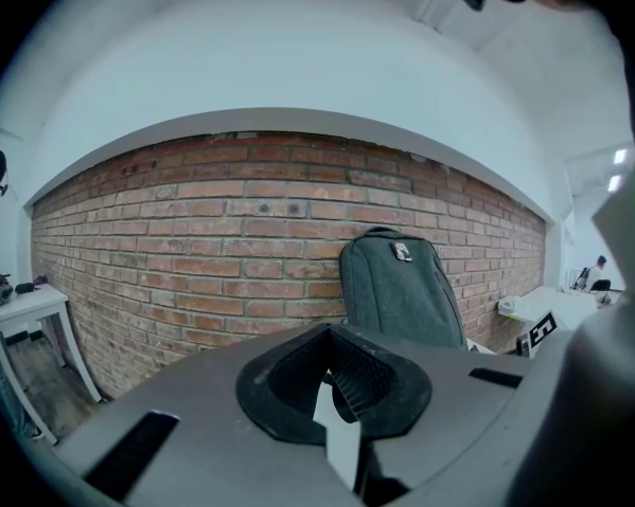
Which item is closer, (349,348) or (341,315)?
(349,348)

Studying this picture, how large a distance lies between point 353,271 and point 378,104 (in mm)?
442

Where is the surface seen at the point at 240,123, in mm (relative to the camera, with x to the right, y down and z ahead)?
(-215, -355, 337)

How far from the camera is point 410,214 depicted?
49.1 centimetres

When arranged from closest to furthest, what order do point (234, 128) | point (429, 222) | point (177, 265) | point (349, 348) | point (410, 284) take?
point (349, 348) → point (410, 284) → point (234, 128) → point (177, 265) → point (429, 222)

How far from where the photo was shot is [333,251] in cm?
46.4

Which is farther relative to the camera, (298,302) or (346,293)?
(298,302)

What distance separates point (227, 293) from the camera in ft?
1.419

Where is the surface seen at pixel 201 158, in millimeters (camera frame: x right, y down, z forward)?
(-374, -303, 401)

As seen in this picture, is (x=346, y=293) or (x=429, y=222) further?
(x=429, y=222)

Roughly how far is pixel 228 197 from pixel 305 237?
261 millimetres

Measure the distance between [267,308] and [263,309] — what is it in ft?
0.044

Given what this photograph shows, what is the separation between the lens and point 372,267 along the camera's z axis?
332 mm

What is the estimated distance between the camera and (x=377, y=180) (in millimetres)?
471

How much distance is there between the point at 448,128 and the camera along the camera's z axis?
0.336 meters

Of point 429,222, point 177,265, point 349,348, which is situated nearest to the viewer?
point 349,348

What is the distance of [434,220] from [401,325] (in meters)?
0.460

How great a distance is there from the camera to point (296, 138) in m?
0.432

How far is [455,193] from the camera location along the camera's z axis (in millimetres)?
514

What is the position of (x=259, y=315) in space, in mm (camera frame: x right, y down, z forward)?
(-174, 187, 446)

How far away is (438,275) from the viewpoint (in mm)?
322

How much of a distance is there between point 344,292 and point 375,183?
365 millimetres

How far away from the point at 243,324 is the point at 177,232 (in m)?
0.352
